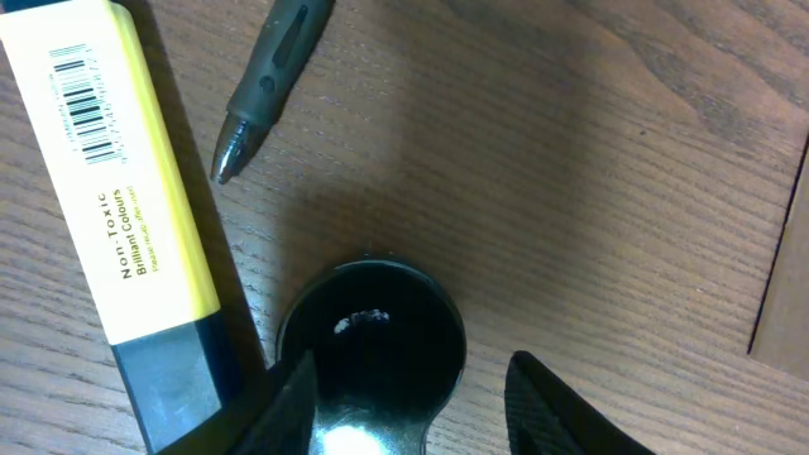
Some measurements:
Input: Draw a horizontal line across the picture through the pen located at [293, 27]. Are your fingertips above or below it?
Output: below
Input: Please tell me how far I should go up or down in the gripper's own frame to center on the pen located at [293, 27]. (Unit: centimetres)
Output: 7 cm up
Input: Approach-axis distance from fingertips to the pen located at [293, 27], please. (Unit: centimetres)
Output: approximately 4 cm
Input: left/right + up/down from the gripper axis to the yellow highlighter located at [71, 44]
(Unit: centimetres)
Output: 7 cm to the left; 7 cm up
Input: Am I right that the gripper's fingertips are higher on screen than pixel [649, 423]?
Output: yes
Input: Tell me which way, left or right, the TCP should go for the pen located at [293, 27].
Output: left
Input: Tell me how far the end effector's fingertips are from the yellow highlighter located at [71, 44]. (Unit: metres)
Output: approximately 0.10 m
